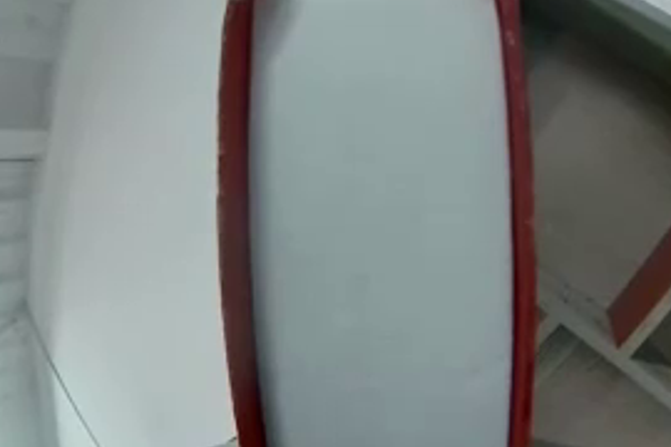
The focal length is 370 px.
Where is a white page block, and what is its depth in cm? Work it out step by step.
Position in the image: (374, 358)
Edge pixels: (261, 383), (510, 376)
Apparent span = √((510 − 261)² + (383 − 376)²) = 249 px
True span ≈ 4.6 cm
Distance = focal length × true span / apparent span = 370 × 4.6 / 249 = 6.8 cm
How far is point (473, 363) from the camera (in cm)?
6.5
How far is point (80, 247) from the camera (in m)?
1.041
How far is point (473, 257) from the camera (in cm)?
6.3
